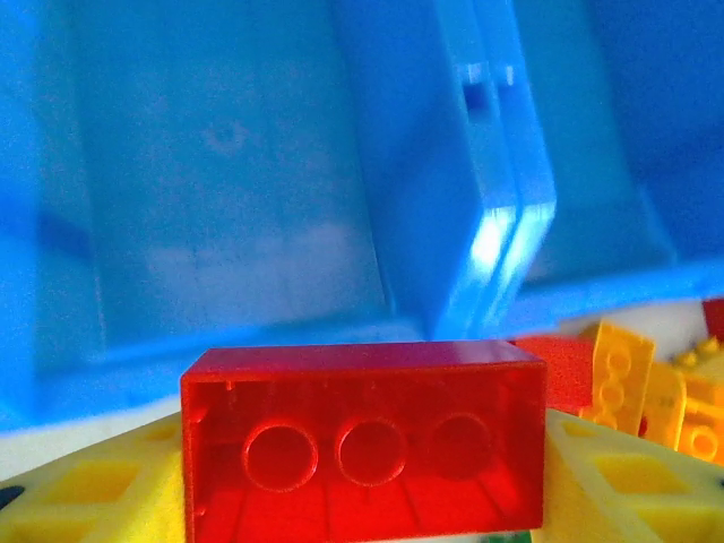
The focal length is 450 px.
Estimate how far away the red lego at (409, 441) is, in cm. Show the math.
Actual size ~ 6.1 cm
Opposite edges: (184, 448), (543, 437)
Size in the image = sqrt((543 - 184)**2 + (448 - 437)**2) = 359 px
Distance from the camera = focal length * actual size / size in the image = 450 * 6.1 / 359 = 7.6 cm
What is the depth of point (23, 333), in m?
0.13
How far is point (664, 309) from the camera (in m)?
0.24
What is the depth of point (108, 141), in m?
0.20
